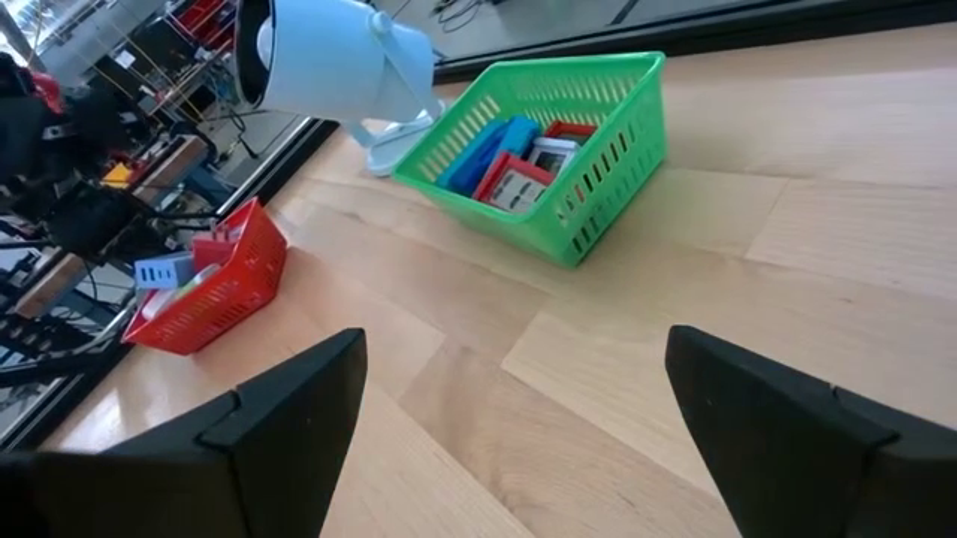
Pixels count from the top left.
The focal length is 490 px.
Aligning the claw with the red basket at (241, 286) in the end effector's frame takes 22.0 cm to the left and 11.2 cm down.
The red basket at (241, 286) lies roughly 38.8 cm from the fingertips.
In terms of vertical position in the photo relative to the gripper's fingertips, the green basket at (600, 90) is further up.
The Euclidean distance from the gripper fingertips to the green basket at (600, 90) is 21.5 cm.
